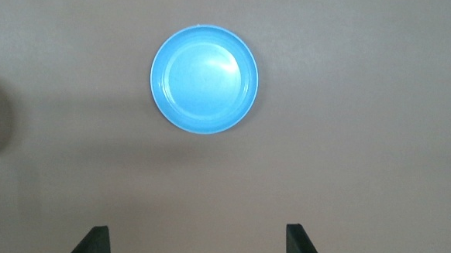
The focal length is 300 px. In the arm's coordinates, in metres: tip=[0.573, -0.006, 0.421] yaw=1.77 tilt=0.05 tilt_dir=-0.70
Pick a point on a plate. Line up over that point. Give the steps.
Plate: at (204, 69)
Where the gripper would land: (219, 120)
Error right in the picture ≈ -0.025 m
Error up in the picture ≈ 0.097 m
Picture right, in the arm's axes = (cos(yaw), sin(yaw)) = (cos(1.77), sin(1.77)) = (-0.198, 0.980)
Picture up, in the arm's axes = (-sin(yaw), cos(yaw)) = (-0.980, -0.198)
Move = error right · picture right + error up · picture up = -0.025 · (-0.198, 0.980) + 0.097 · (-0.980, -0.198) = (-0.090, -0.044) m
New position = tip + move = (0.573, -0.006) + (-0.090, -0.044) = (0.483, -0.050) m
Distance to move = √((-0.090)² + (-0.044)²) = 0.100 m
Lined up already (within 0.02 m)? 0.100 ≥ 0.02, so no
